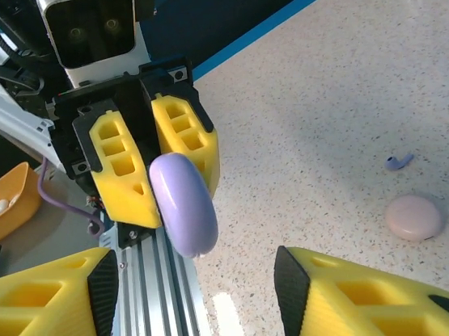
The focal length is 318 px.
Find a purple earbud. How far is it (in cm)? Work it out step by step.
Pixel: (399, 161)
Edges: (385, 164), (410, 161)
Apparent size = sqrt((410 - 385)**2 + (164 - 161)**2) = 25 px
Real size ~ 2.9 cm
Distance = focal length * real size / apparent size = 318 * 2.9 / 25 = 36.9 cm
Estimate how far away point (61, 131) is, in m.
0.192
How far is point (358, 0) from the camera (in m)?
0.609
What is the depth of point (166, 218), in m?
0.135
